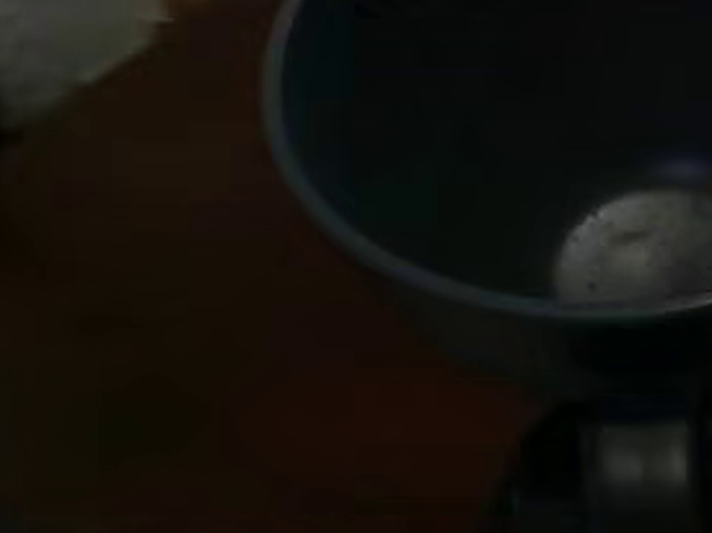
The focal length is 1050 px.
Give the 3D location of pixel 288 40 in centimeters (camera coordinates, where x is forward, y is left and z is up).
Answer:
(12.5, 0.7, 2.6)

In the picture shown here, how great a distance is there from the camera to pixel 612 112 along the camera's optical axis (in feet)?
0.539

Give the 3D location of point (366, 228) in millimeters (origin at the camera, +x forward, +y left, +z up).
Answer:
(137, -2, 5)

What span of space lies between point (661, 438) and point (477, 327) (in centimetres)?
2.1

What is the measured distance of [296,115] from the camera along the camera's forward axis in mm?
124

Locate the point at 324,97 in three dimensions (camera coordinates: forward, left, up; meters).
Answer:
(0.133, 0.003, 0.021)

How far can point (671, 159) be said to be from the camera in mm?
167

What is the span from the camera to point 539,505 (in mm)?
88

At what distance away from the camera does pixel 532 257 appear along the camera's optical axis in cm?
16.6

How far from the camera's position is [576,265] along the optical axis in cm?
16.4

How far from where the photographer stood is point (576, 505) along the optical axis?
0.286ft

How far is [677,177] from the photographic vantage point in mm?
168

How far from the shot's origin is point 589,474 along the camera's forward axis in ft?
0.305
